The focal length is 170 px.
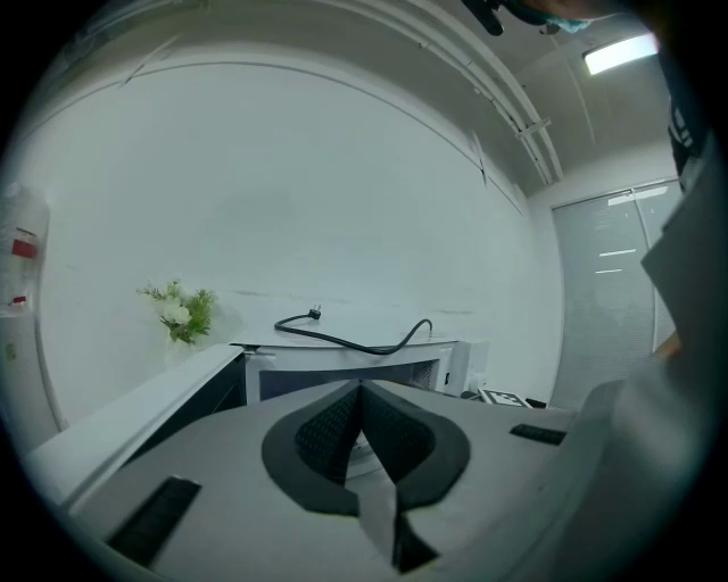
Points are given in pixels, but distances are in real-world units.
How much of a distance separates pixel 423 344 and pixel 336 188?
1.971 ft

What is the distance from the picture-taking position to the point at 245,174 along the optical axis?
1.466 ft

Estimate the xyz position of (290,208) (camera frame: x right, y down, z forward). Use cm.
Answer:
(-24.4, -27.3, 51.1)

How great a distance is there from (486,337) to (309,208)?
45.75 inches

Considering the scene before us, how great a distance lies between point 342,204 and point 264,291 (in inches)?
15.98

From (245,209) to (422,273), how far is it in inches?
27.82

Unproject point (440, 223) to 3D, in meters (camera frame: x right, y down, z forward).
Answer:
(0.386, -0.343, 0.797)

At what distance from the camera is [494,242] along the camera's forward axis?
1051mm

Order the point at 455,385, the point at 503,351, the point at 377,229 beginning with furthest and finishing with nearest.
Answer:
the point at 503,351 → the point at 377,229 → the point at 455,385

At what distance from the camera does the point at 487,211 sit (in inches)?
41.56

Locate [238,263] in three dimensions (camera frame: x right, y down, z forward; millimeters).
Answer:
(-375, -82, 440)

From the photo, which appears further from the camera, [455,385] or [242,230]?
[242,230]

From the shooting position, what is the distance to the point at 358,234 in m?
0.604

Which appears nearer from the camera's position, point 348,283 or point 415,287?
point 348,283

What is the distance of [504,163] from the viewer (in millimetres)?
1548

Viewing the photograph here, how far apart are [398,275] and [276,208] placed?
498mm

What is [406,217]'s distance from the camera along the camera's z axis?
27.73 inches

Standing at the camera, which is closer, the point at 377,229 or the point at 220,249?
the point at 220,249

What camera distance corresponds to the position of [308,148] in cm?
54.0

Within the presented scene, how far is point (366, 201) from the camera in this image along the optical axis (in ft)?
2.061

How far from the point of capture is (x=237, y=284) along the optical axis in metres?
0.436

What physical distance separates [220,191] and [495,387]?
72.60 inches

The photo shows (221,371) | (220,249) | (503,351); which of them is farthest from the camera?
(503,351)
